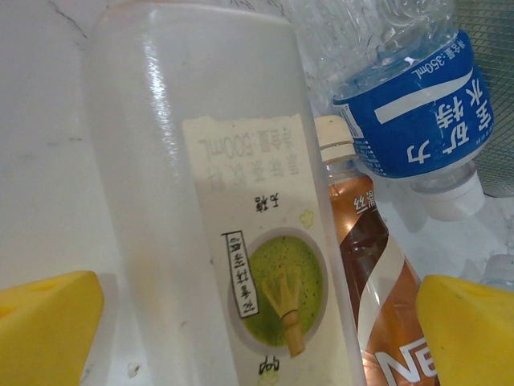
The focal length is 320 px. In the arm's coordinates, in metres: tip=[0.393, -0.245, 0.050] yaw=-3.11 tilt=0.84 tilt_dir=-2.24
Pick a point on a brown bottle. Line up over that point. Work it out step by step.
Brown bottle: at (373, 265)
Where the gripper would land: (259, 289)
Gap right in the picture ≈ 0.047 m
Gap up in the picture ≈ 0.005 m
Picture right, in the arm's axes = (cos(yaw), sin(yaw)) = (cos(-3.11), sin(-3.11)) = (-1.000, -0.032)
Picture up, in the arm's axes = (-sin(yaw), cos(yaw)) = (0.032, -1.000)
Move = gap right * picture right + gap up * picture up = 0.047 * (-1.000, -0.032) + 0.005 * (0.032, -1.000) = (-0.047, -0.007) m
Target = tip + move = (0.393, -0.245) + (-0.047, -0.007) = (0.346, -0.252) m
Length of the move = sqrt((-0.047)^2 + (-0.007)^2) = 0.048 m
Lined up already (within 0.02 m)? 0.048 >= 0.02, so no
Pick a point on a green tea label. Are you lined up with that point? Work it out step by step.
Green tea label: at (233, 241)
Where the gripper would land: (259, 289)
Gap right in the picture ≈ -0.022 m
Gap up in the picture ≈ 0.016 m
Picture right, in the arm's axes = (cos(yaw), sin(yaw)) = (cos(-3.11), sin(-3.11)) = (-1.000, -0.032)
Picture up, in the arm's axes = (-sin(yaw), cos(yaw)) = (0.032, -1.000)
Move = gap right * picture right + gap up * picture up = -0.022 * (-1.000, -0.032) + 0.016 * (0.032, -1.000) = (0.023, -0.015) m
Target = tip + move = (0.393, -0.245) + (0.023, -0.015) = (0.416, -0.260) m
Length of the move = sqrt(0.023^2 + (-0.015)^2) = 0.027 m
Lined up (within 0.02 m)? 0.027 >= 0.02, so no
